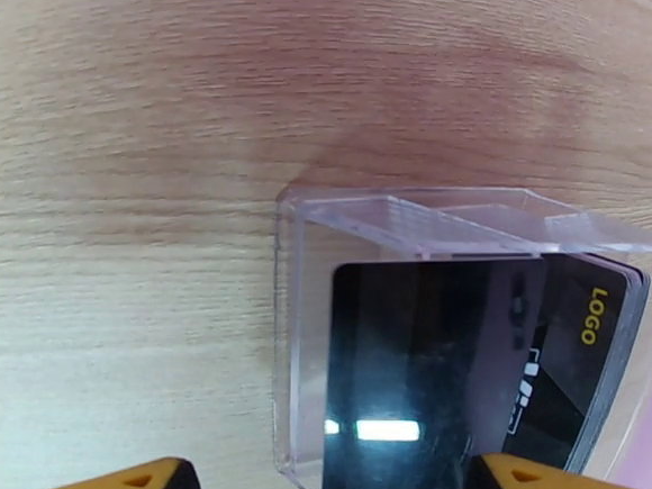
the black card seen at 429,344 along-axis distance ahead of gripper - 28 mm
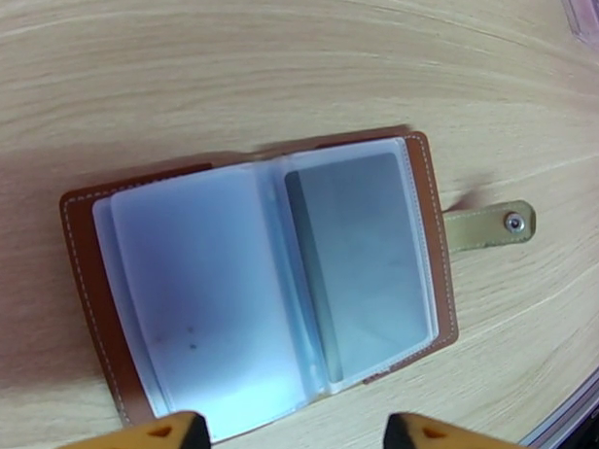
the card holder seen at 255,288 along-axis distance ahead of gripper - 60 mm
